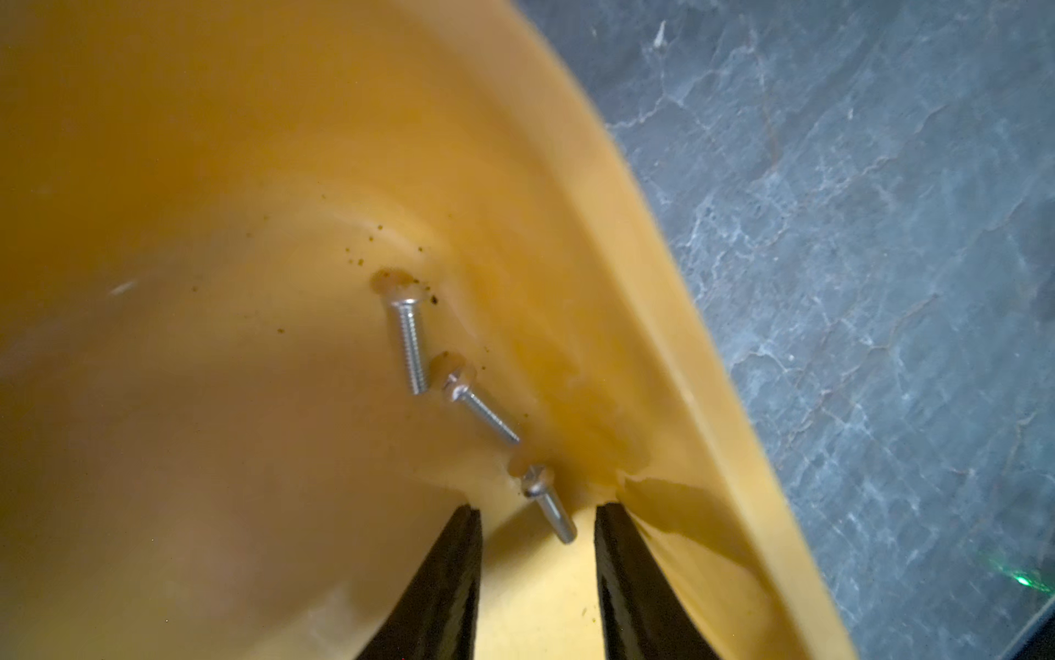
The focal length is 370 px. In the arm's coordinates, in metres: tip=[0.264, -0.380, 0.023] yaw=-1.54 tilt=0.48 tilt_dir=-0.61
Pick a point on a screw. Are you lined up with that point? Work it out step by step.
Screw: at (536, 482)
Where the gripper would land: (522, 515)
Error right in the image ≈ 0.003 m
Error up in the image ≈ 0.010 m
Image right, in the arm's axes = (cos(yaw), sin(yaw)) = (cos(-1.54), sin(-1.54)) = (0.031, -1.000)
Image up, in the arm's axes = (-sin(yaw), cos(yaw)) = (1.000, 0.031)
Move = error right × image right + error up × image up = 0.003 × (0.031, -1.000) + 0.010 × (1.000, 0.031) = (0.010, -0.003) m
Goal = tip + move = (0.264, -0.380) + (0.010, -0.003) = (0.274, -0.383) m
Length of the move = √(0.010² + (-0.003)²) = 0.010 m
Lined up (within 0.02 m)? 0.010 < 0.02, so yes
